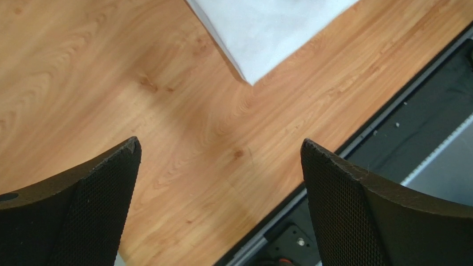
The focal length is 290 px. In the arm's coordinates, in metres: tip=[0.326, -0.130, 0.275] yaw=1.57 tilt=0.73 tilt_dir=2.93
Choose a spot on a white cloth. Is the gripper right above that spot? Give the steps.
White cloth: at (263, 7)
Spot straight below the gripper: (187, 91)
Gap right in the picture ~ 0.103 m
Gap up in the picture ~ 0.116 m
Picture right, in the arm's axes = (cos(yaw), sin(yaw)) = (cos(1.57), sin(1.57)) = (0.001, 1.000)
Picture up, in the arm's axes = (-sin(yaw), cos(yaw)) = (-1.000, 0.001)
Move = gap right * picture right + gap up * picture up = 0.103 * (0.001, 1.000) + 0.116 * (-1.000, 0.001) = (-0.116, 0.103) m
New position = tip + move = (0.326, -0.130) + (-0.116, 0.103) = (0.210, -0.027) m
Length of the move = sqrt((-0.116)**2 + 0.103**2) = 0.155 m
Lined up (within 0.02 m)? 0.155 >= 0.02, so no
